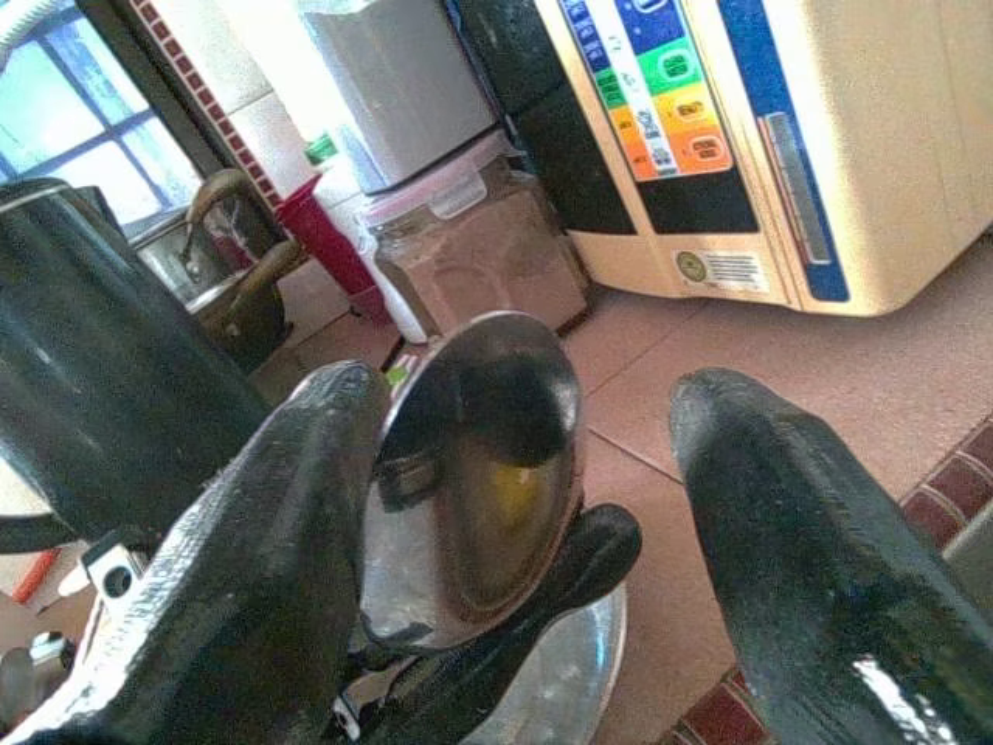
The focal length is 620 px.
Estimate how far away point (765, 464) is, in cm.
7.1
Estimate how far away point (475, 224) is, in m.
0.41
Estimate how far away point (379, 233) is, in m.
0.43
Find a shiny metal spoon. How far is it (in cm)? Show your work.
Pixel: (474, 474)
Edges: (447, 646), (510, 312)
Apparent span = √((510 − 447)² + (646 − 312)²) = 340 px
True span ≈ 6.7 cm
Depth = focal length × true span / apparent span = 620 × 6.7 / 340 = 12.2 cm
